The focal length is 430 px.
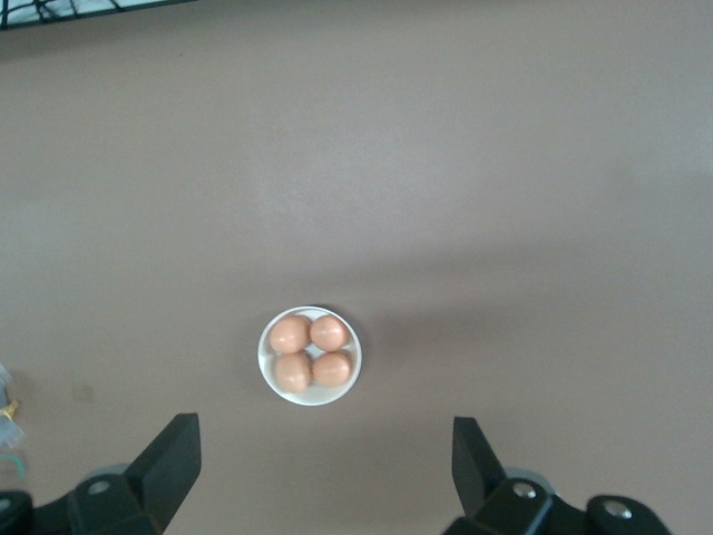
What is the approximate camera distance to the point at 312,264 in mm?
537

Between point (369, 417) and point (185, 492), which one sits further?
point (369, 417)

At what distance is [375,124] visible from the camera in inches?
20.26

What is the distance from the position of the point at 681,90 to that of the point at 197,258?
611 mm

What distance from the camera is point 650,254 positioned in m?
0.521

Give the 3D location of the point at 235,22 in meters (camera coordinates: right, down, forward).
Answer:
(-0.147, -0.292, 0.507)

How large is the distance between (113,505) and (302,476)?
1.705ft

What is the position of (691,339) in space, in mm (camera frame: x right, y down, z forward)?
(413, 87, 531)

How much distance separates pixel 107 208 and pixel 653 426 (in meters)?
0.745

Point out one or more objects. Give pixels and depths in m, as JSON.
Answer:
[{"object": "bowl", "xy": [264, 359], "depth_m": 0.514}]

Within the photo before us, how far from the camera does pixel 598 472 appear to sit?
1.818 ft

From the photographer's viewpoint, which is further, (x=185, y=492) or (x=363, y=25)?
(x=363, y=25)

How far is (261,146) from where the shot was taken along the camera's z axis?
52.3 centimetres

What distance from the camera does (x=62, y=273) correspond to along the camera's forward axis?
1.803 feet

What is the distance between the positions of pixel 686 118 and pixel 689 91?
30 millimetres

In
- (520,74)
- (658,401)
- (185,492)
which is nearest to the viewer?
(185,492)

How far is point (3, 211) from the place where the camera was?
543mm

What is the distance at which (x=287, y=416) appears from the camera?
22.08 inches
